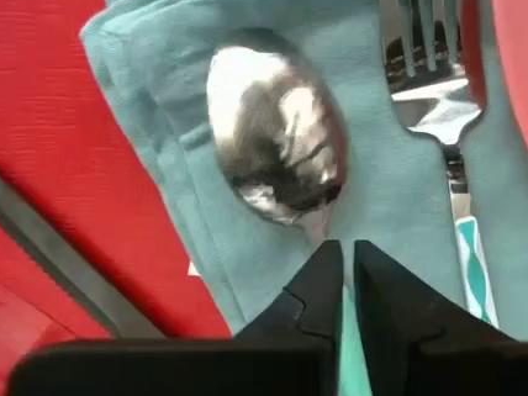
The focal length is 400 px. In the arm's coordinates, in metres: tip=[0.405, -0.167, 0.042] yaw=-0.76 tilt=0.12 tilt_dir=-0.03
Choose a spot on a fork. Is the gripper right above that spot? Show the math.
Fork: at (429, 41)
Spot straight below the gripper: (340, 233)
Gap right in the image ~ 0.025 m
Gap up in the image ~ 0.058 m
Image right, in the arm's axes = (cos(yaw), sin(yaw)) = (cos(-0.76), sin(-0.76)) = (0.725, -0.689)
Image up, in the arm's axes = (-sin(yaw), cos(yaw)) = (0.689, 0.725)
Move = gap right * image right + gap up * image up = 0.025 * (0.725, -0.689) + 0.058 * (0.689, 0.725) = (0.058, 0.025) m
Target = tip + move = (0.405, -0.167) + (0.058, 0.025) = (0.463, -0.142) m
Distance to move = sqrt(0.058**2 + 0.025**2) = 0.063 m
Lined up (within 0.02 m)? 0.063 >= 0.02, so no
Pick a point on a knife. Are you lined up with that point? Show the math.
Knife: at (17, 225)
Spot straight below the gripper: (340, 233)
Gap right in the image ~ -0.109 m
Gap up in the image ~ 0.000 m
Image right, in the arm's axes = (cos(yaw), sin(yaw)) = (cos(-0.76), sin(-0.76)) = (0.725, -0.689)
Image up, in the arm's axes = (-sin(yaw), cos(yaw)) = (0.689, 0.725)
Move = gap right * image right + gap up * image up = -0.109 * (0.725, -0.689) + 0.000 * (0.689, 0.725) = (-0.079, 0.075) m
Target = tip + move = (0.405, -0.167) + (-0.079, 0.075) = (0.326, -0.092) m
Distance to move = sqrt((-0.079)**2 + 0.075**2) = 0.109 m
Lined up (within 0.02 m)? 0.109 >= 0.02, so no
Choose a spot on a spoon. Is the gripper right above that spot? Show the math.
Spoon: at (275, 133)
Spot straight below the gripper: (340, 233)
Gap right in the image ~ -0.020 m
Gap up in the image ~ 0.032 m
Image right, in the arm's axes = (cos(yaw), sin(yaw)) = (cos(-0.76), sin(-0.76)) = (0.725, -0.689)
Image up, in the arm's axes = (-sin(yaw), cos(yaw)) = (0.689, 0.725)
Move = gap right * image right + gap up * image up = -0.020 * (0.725, -0.689) + 0.032 * (0.689, 0.725) = (0.008, 0.037) m
Target = tip + move = (0.405, -0.167) + (0.008, 0.037) = (0.413, -0.130) m
Distance to move = sqrt(0.008**2 + 0.037**2) = 0.038 m
Lined up (within 0.02 m)? 0.038 >= 0.02, so no
